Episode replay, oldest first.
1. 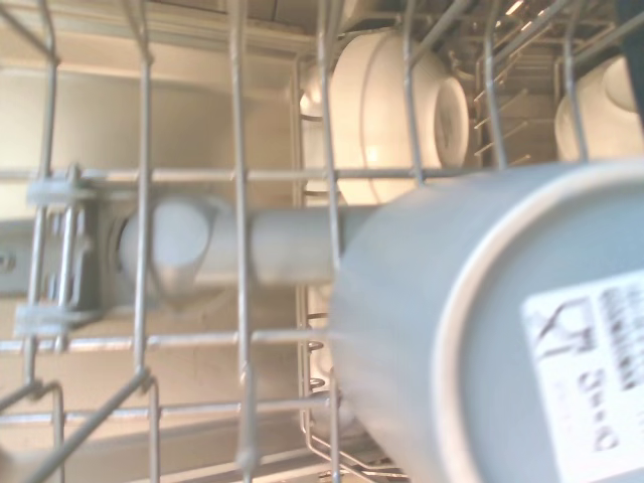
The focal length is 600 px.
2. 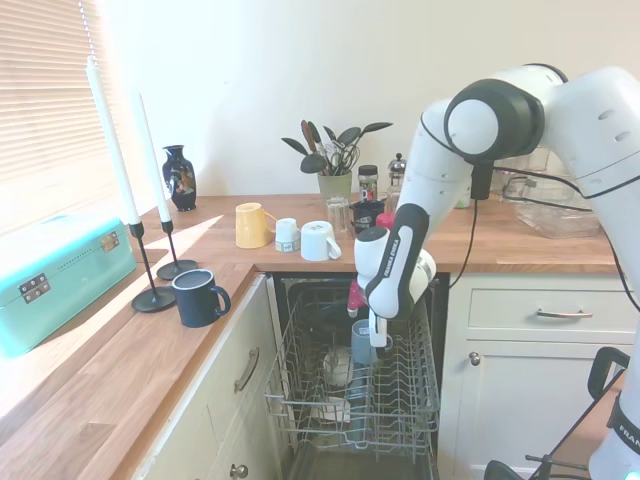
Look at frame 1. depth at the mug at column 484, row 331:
102 mm
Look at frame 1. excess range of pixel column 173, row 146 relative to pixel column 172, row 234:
299 mm
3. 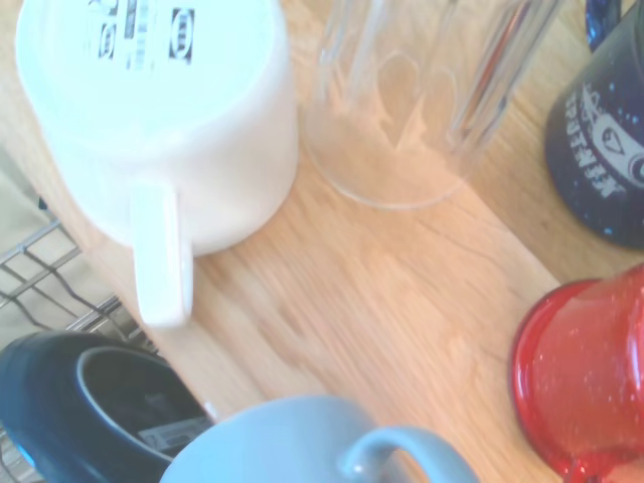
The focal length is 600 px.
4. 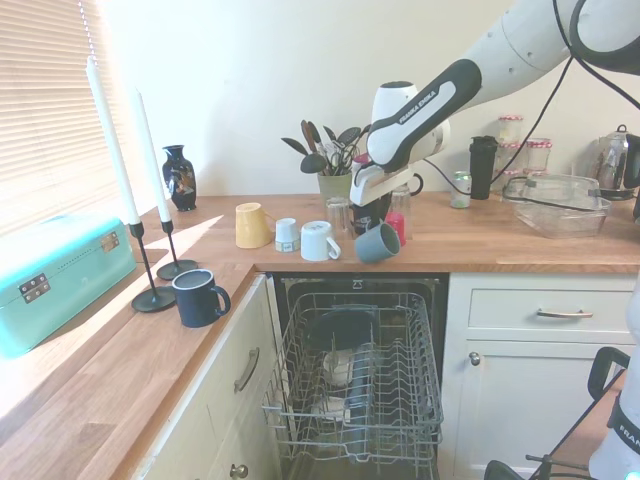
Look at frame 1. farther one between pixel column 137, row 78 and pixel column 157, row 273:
pixel column 137, row 78
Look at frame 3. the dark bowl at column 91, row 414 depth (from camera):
360 mm
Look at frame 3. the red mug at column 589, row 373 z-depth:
200 mm
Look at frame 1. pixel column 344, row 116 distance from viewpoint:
449 mm
